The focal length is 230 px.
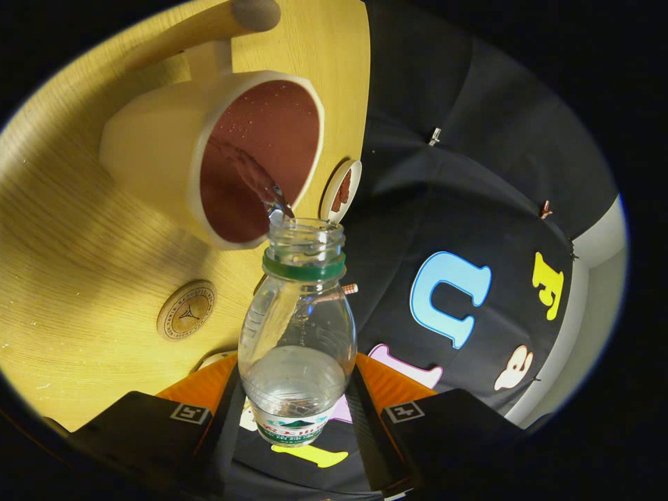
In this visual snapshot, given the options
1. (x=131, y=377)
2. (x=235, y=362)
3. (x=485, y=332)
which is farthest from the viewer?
(x=485, y=332)

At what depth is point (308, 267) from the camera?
87 mm

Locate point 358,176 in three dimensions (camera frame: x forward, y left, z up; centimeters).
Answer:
(62.2, -7.6, 24.2)

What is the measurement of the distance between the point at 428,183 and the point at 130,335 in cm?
103.6

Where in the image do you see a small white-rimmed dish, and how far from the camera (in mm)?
[342,188], 558 mm

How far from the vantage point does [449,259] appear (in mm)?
724

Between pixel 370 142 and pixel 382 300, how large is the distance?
2.431 feet

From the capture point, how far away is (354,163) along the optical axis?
1.765ft

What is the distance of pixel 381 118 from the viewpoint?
839 mm

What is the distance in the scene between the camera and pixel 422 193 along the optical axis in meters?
0.84

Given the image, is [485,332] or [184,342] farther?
[485,332]

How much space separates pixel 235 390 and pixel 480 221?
1000mm

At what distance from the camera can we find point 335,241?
8.9 centimetres

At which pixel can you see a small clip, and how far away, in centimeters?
[435, 136], 81.3 centimeters

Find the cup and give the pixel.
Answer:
[223,149]

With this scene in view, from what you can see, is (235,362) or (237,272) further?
(237,272)

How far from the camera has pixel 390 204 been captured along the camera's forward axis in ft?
2.66

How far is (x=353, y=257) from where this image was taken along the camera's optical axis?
2.348ft

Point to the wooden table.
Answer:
(76, 277)

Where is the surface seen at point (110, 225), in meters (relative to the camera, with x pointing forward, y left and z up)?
(0.095, 0.144, 0.022)

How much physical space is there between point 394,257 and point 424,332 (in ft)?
0.95
